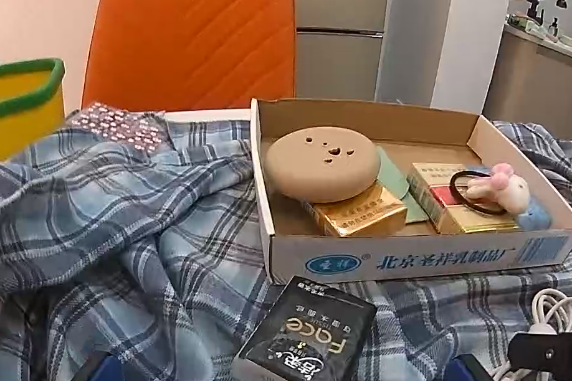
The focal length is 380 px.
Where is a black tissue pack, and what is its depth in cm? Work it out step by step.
Location: (308, 347)
Endpoints: (256, 325), (356, 366)
Size in pixels = √((356 − 256)² + (366 − 325)²) = 108 px
Real size ≈ 4.8 cm
Depth = focal length × real size ÷ size in pixels = 380 × 4.8 ÷ 108 = 16.9 cm
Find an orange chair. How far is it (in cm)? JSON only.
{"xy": [192, 35], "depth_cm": 53.5}
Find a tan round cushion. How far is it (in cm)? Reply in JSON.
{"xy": [323, 162], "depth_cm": 25.2}
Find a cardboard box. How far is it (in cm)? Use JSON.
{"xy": [414, 259], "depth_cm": 21.7}
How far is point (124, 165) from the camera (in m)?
0.268
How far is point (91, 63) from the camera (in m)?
0.556
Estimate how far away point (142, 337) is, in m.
0.185
